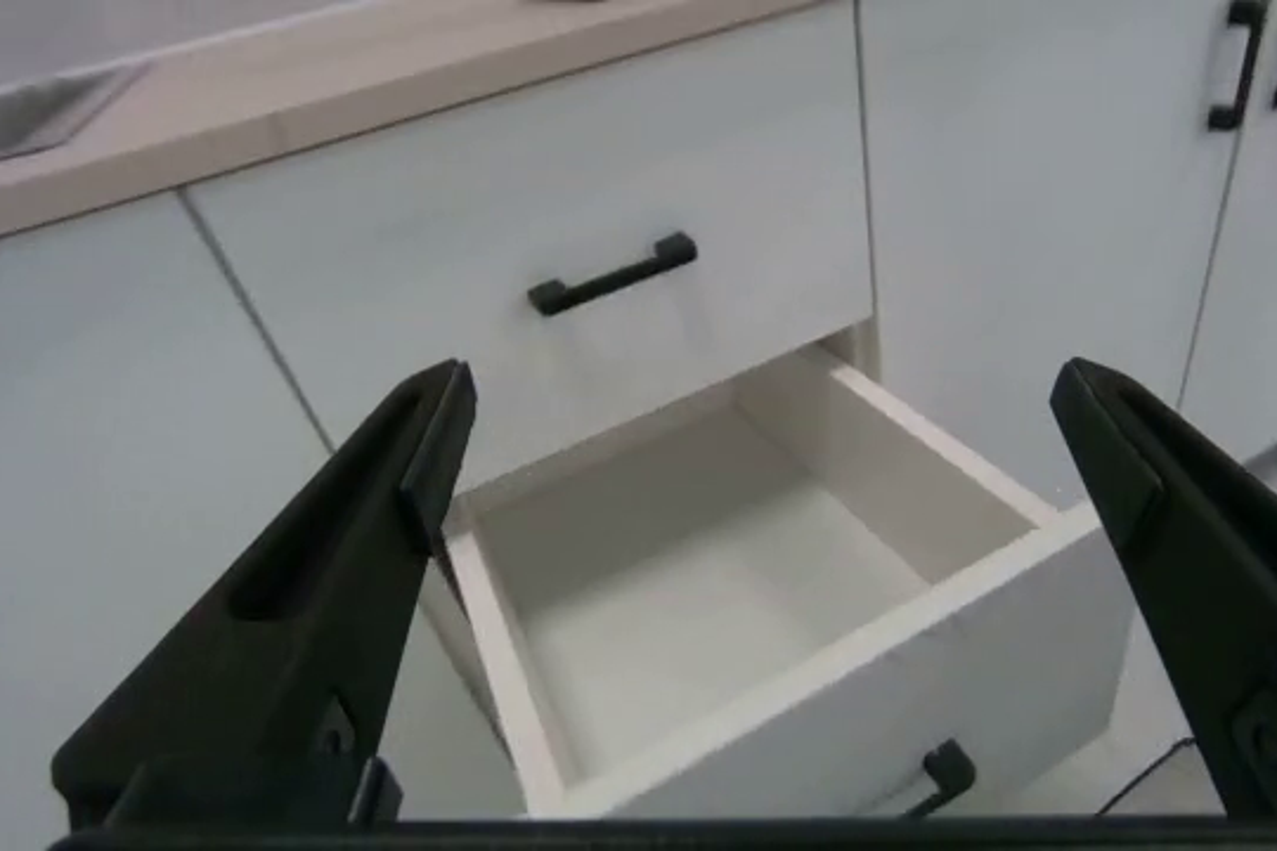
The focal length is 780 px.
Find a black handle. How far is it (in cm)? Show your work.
Location: (616, 277)
Opposite edges: (530, 305), (693, 244)
Apparent size = √((693 − 530)² + (305 − 244)²) = 174 px
True size ≈ 10.5 cm
Depth = focal length × true size / apparent size = 780 × 10.5 / 174 = 47.1 cm
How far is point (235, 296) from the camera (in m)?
0.396
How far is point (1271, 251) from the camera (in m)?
0.803
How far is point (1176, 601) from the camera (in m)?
0.099
